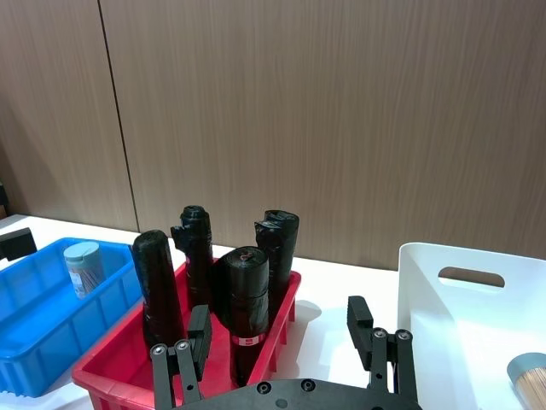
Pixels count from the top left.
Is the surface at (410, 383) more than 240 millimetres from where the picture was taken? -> No.
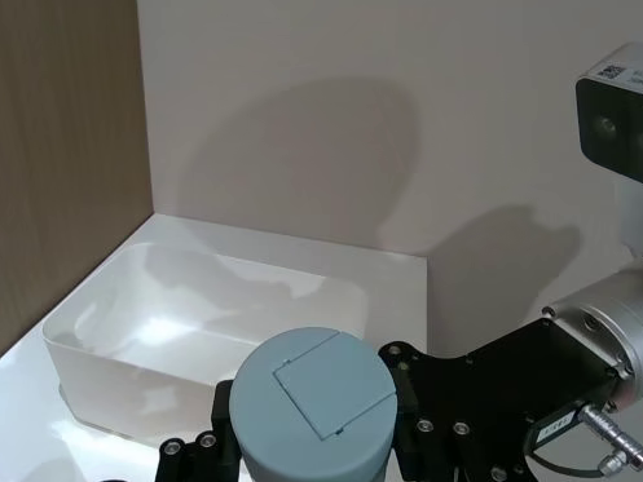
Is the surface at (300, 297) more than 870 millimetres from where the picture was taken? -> No.
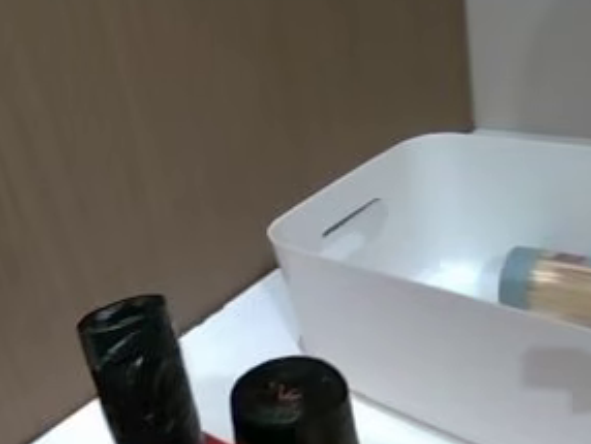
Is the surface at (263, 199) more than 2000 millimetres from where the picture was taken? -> No.
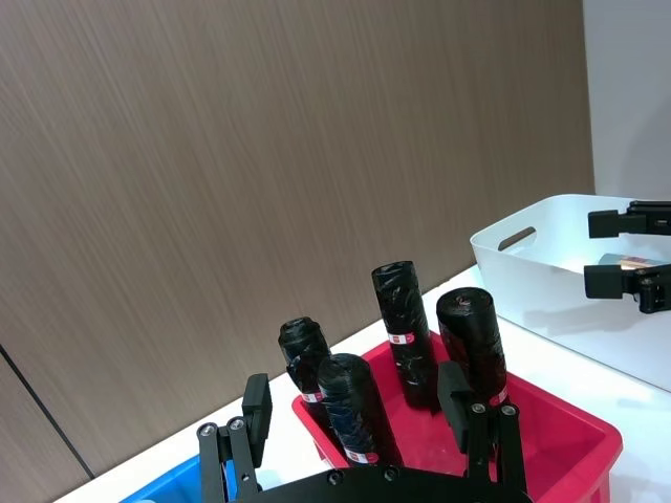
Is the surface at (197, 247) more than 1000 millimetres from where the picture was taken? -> No.
